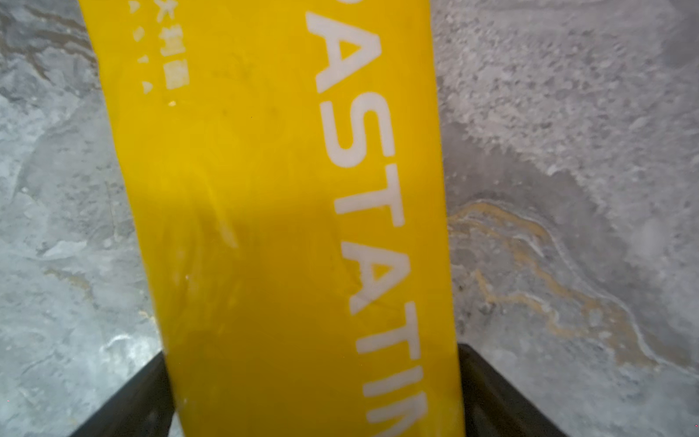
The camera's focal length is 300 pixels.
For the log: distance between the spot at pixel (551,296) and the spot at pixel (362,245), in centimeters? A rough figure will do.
8
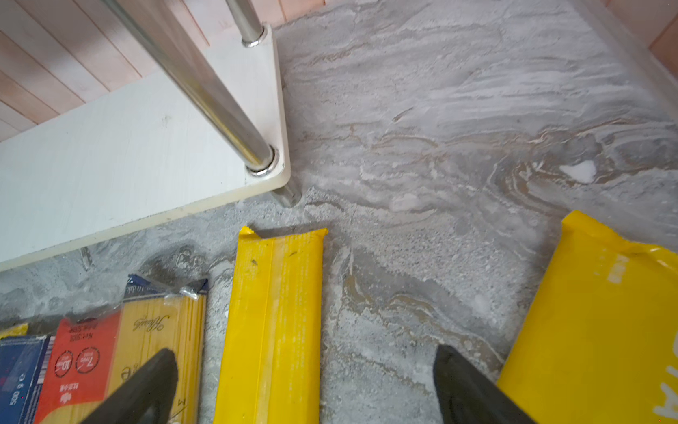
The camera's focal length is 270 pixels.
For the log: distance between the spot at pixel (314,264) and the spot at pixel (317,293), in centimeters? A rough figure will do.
2
